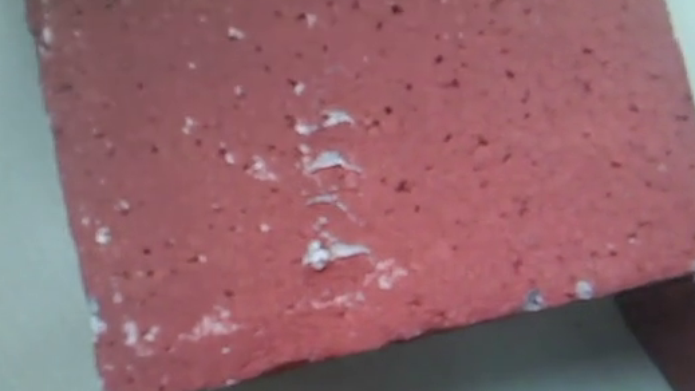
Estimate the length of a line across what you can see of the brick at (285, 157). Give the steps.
True span ≈ 11.2 cm
Edges: (67, 201), (685, 78)
Span in the image = √((685 − 67)² + (201 − 78)²) = 630 px
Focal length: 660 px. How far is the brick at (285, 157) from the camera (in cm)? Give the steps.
Distance from the camera = focal length × true span / span in the image = 660 × 11.2 / 630 = 11.7 cm
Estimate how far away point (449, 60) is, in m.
0.119
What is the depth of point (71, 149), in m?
0.114
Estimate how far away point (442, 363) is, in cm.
16.3
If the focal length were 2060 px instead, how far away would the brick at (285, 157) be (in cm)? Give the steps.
Distance from the camera = focal length × true span / span in the image = 2060 × 11.2 / 630 = 36.6 cm
